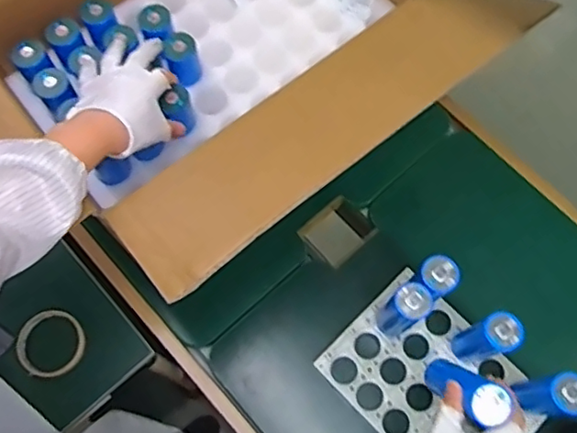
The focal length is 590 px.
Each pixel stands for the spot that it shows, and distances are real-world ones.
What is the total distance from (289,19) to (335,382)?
0.469m

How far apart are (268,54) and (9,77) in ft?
1.085

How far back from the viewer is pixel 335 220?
81.2 cm

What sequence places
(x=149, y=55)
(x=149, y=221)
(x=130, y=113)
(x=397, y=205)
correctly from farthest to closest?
1. (x=397, y=205)
2. (x=149, y=55)
3. (x=130, y=113)
4. (x=149, y=221)

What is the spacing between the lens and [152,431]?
0.773m

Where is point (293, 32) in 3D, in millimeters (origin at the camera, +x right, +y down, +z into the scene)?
(6, -242, 769)

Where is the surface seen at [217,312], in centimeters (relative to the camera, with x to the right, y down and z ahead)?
(-9.5, 12.9, 78.8)

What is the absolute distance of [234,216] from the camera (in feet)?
1.632

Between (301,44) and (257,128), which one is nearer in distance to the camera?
(257,128)

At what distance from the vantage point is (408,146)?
0.842m

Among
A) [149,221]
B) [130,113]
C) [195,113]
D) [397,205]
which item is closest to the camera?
[149,221]

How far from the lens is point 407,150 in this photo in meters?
0.840

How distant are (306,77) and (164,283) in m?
0.269

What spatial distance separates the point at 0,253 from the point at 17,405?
366 millimetres

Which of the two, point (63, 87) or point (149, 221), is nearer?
point (149, 221)

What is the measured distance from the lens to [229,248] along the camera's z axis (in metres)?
0.480

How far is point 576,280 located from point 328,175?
1.733 ft

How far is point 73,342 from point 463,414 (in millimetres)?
512

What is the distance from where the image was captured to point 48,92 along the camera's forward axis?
2.184 feet

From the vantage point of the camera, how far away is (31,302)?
79.0 cm

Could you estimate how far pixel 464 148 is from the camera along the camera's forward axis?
85.3 centimetres

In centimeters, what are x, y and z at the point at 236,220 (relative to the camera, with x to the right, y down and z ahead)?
(-4.4, 0.3, 49.4)

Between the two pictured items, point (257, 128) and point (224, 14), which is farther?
point (224, 14)
